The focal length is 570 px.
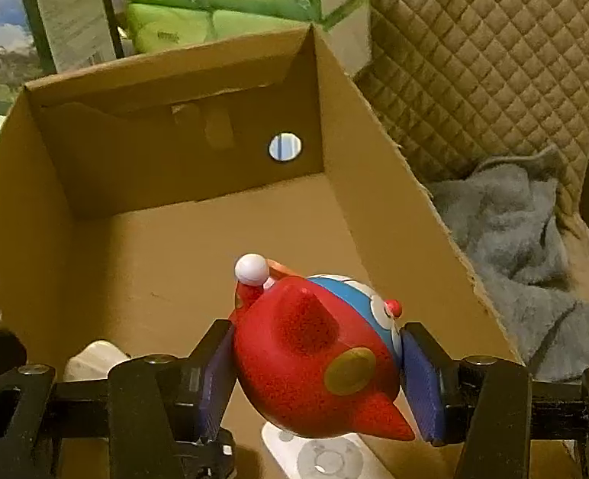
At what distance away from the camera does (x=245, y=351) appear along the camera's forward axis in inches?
4.84

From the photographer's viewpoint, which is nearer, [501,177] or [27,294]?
[27,294]

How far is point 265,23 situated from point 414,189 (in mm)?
328

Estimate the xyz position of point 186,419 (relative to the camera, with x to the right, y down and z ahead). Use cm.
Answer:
(-1.8, 3.0, 9.2)

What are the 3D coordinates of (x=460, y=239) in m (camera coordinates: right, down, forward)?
(0.209, 0.001, 0.699)

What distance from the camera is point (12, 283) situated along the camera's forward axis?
291 millimetres

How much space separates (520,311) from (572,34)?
377 mm

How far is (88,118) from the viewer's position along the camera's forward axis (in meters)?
0.376

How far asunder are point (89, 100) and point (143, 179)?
0.077 metres

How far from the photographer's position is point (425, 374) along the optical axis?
0.350 ft

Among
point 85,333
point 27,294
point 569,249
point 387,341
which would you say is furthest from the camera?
point 569,249

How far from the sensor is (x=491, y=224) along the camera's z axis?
71.6 cm

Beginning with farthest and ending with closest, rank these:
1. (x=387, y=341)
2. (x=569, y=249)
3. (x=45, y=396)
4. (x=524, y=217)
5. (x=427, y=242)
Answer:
(x=569, y=249), (x=524, y=217), (x=427, y=242), (x=387, y=341), (x=45, y=396)

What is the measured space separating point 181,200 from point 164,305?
102 mm

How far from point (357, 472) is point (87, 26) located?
0.511m

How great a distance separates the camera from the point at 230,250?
0.400 metres

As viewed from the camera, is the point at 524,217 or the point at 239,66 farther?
the point at 524,217

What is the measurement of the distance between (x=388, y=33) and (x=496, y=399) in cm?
63.2

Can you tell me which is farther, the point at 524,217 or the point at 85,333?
the point at 524,217

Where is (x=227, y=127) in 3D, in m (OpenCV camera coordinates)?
(-0.048, -0.080, 0.403)

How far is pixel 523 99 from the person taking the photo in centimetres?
72.0

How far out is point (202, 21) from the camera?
538 mm

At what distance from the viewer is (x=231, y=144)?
41.2 cm
